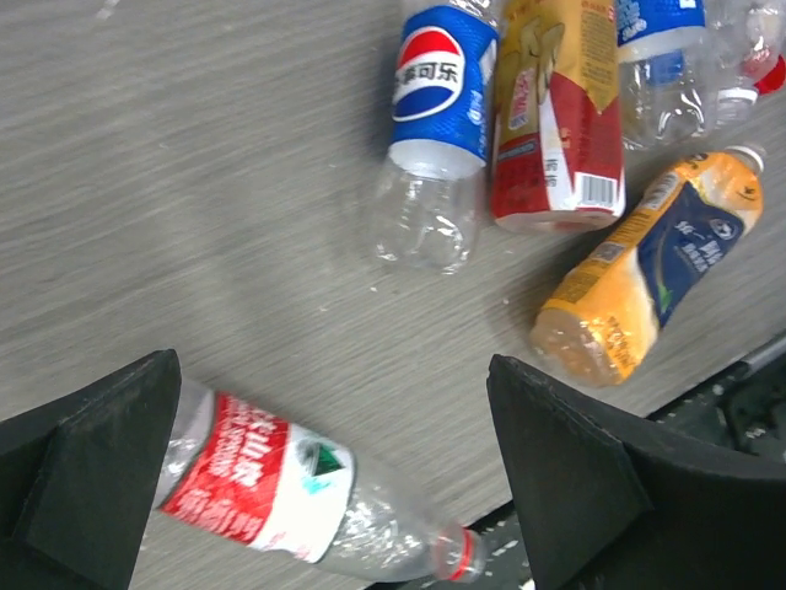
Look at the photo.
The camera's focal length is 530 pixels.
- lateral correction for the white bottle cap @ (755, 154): right
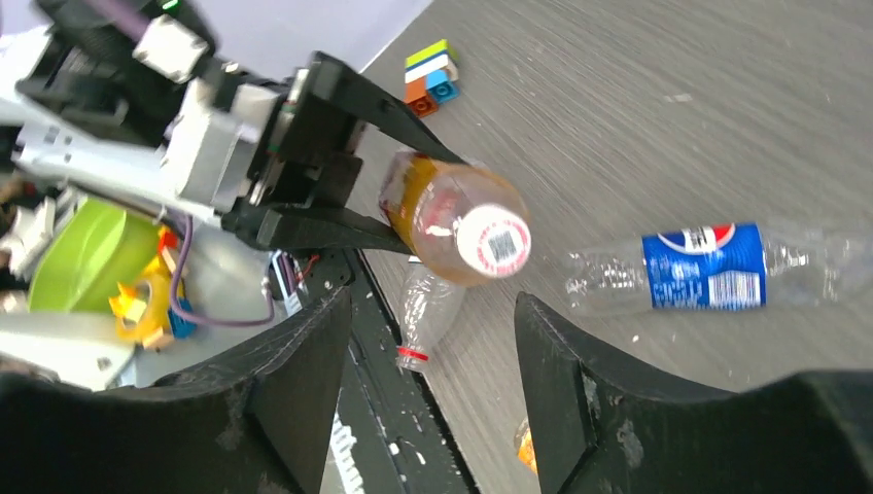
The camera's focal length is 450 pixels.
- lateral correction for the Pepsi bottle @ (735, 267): right
